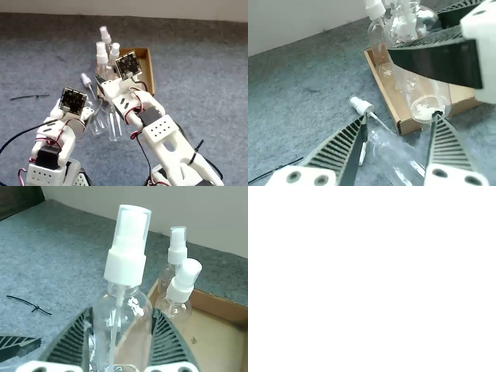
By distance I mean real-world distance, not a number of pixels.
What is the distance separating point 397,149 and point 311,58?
0.273 meters

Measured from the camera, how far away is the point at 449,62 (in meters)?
0.072

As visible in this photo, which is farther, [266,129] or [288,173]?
[266,129]

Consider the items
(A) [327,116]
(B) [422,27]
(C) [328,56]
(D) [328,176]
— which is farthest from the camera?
(C) [328,56]

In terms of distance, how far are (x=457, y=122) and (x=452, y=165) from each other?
0.176 meters

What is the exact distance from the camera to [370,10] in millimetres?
217

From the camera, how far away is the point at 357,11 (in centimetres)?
42.5

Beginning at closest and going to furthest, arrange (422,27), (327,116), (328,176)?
(328,176)
(422,27)
(327,116)

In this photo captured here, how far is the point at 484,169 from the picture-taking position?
0.197m

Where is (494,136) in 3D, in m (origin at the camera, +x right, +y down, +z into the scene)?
(0.152, 0.053, 0.216)

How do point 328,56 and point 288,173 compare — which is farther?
point 328,56

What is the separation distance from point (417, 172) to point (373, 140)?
2.67 inches

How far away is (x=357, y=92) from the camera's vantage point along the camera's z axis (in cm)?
30.2

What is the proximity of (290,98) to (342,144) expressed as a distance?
0.267m

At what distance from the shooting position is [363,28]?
16.27 inches

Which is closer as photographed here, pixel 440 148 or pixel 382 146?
pixel 440 148

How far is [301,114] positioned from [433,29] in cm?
25.6

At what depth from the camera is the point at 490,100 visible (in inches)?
2.64

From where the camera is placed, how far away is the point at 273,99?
336mm

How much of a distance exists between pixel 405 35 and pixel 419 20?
13 millimetres

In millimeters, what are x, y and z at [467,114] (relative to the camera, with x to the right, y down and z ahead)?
(130, 30, 238)

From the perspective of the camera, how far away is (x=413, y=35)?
0.113 metres

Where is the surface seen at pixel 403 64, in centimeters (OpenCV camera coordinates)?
(1.9, -1.7, 10.3)
